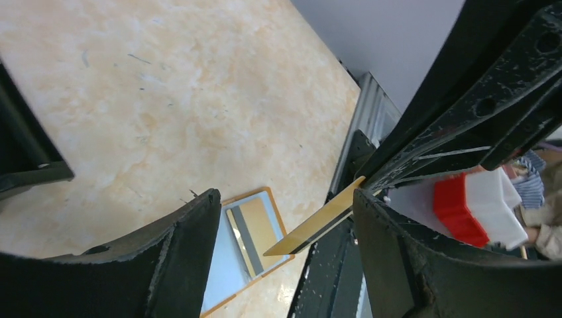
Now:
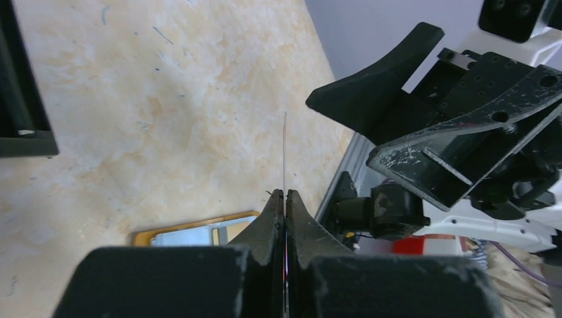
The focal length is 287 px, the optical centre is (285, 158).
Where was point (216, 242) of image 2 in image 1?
[232, 221]
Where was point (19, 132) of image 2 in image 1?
[38, 166]
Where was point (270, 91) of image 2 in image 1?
[255, 76]
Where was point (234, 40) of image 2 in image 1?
[207, 40]
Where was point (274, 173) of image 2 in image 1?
[277, 149]
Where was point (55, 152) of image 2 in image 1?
[71, 176]
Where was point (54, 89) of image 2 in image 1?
[63, 129]
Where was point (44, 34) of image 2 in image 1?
[43, 89]
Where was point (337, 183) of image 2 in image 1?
[350, 143]
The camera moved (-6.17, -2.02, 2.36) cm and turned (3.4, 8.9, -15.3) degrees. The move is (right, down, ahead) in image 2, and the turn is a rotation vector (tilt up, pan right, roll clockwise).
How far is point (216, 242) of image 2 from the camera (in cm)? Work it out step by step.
Same point in image 1: (232, 221)
Lens distortion: small
With the camera's turn undone = (232, 221) rotated by (-3.4, -8.9, 15.3) degrees = (165, 219)
Shift in x = 165 - 216 = -51 px
Pixels from centre = 165 - 285 = -120 px
Depth = (focal length * move right - pixels from centre * move ahead) / shift = (287 * (-6.17) - (-120) * 2.36) / (-51) = (-1770.79 - (-283.2)) / (-51) = -1487.59 / (-51) = 29.2 cm
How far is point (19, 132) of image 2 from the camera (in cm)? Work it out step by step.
Same point in image 1: (38, 166)
Lens distortion: small
With the camera's turn undone = (38, 166) rotated by (-3.4, -8.9, 15.3) degrees = (-45, 103)
Shift in x = -45 - 19 = -64 px
Pixels from centre = -45 - 285 = -330 px
Depth = (focal length * move right - pixels from centre * move ahead) / shift = (287 * (-6.17) - (-330) * 2.36) / (-64) = (-1770.79 - (-778.8)) / (-64) = -991.99 / (-64) = 15.5 cm
